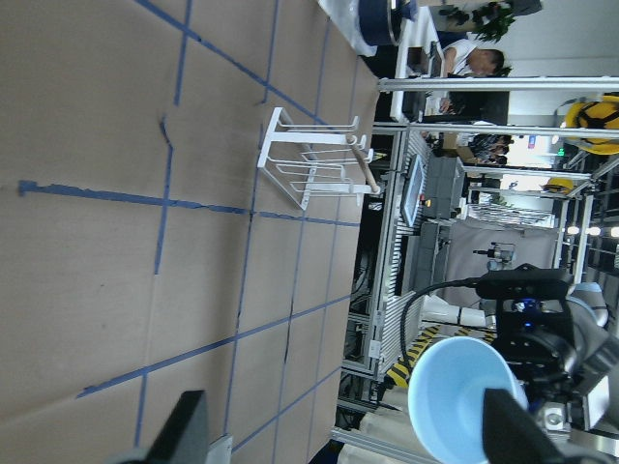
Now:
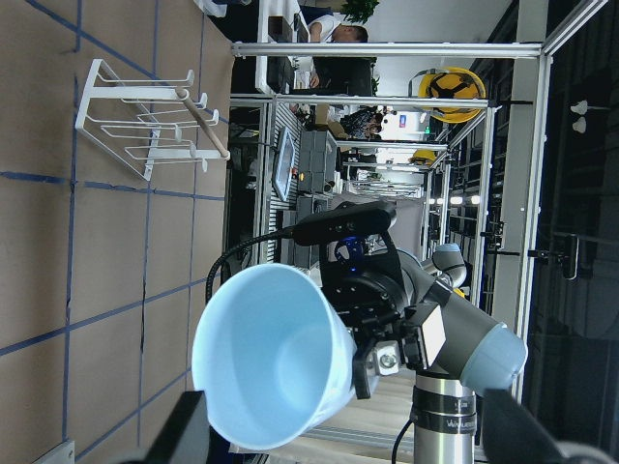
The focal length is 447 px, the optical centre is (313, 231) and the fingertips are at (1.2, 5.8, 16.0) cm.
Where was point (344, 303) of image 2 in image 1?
[517, 355]
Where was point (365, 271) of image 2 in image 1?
[539, 327]
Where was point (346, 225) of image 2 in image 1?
[526, 288]
